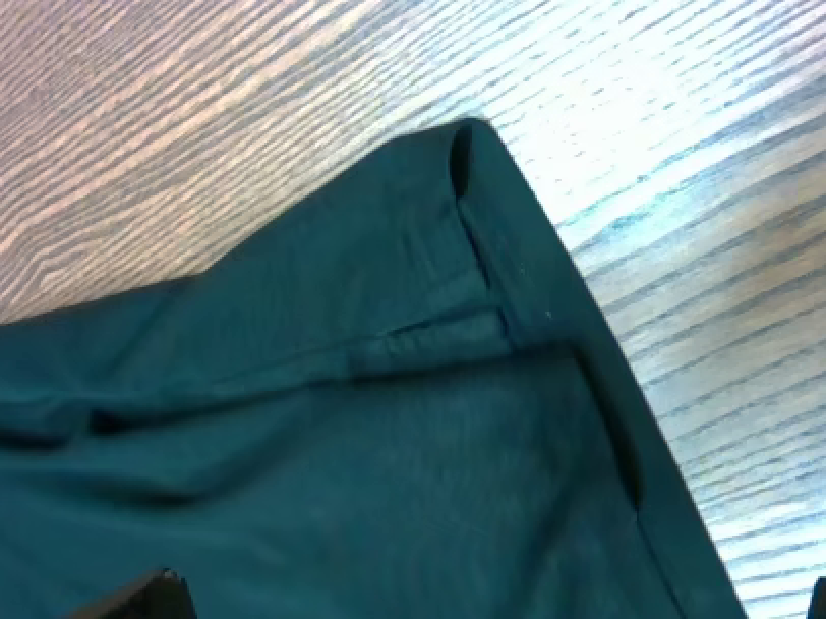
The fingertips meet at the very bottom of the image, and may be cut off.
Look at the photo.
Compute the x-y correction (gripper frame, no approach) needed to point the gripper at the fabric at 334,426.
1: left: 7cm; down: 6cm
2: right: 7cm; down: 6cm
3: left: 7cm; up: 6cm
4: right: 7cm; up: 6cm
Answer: 1
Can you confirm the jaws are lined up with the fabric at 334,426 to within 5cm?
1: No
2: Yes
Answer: 1
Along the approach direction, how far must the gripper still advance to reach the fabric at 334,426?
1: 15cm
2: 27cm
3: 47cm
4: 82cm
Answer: 1
